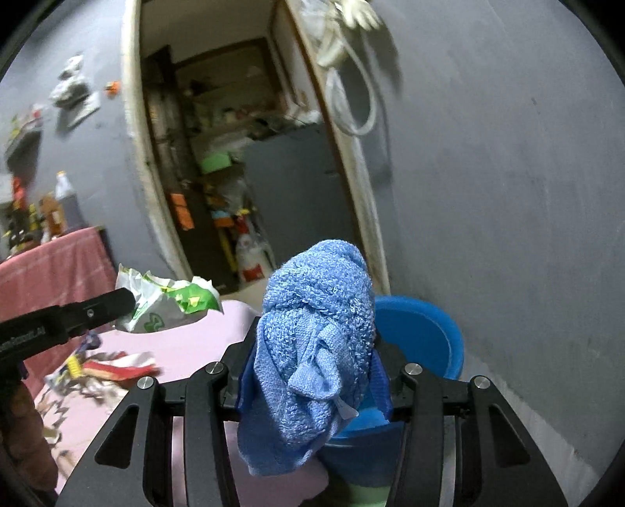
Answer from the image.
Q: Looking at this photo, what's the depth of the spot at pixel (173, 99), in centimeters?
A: About 118.2 centimeters
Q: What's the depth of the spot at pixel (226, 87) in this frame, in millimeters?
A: About 1601 millimeters
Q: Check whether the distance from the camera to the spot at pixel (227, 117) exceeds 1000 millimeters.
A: Yes
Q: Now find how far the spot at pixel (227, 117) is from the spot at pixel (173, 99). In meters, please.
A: About 0.588 meters
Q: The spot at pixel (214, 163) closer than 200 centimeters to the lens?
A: Yes
